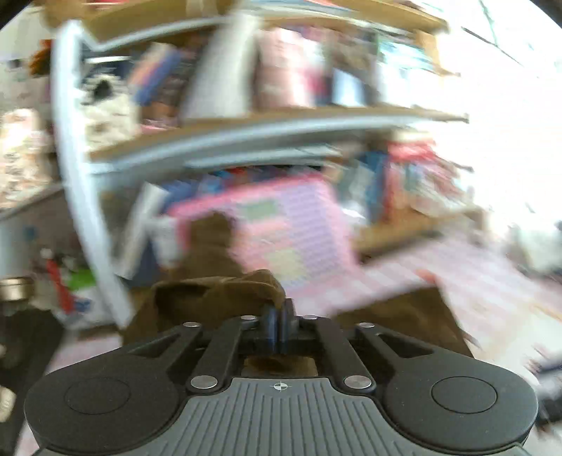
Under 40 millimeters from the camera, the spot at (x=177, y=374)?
No
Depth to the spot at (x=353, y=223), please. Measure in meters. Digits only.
0.562
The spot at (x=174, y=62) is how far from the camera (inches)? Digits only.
15.1
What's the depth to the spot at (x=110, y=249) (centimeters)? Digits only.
38.5
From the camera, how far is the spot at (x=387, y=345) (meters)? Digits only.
0.076
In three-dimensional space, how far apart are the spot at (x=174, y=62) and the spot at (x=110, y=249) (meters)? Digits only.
0.367
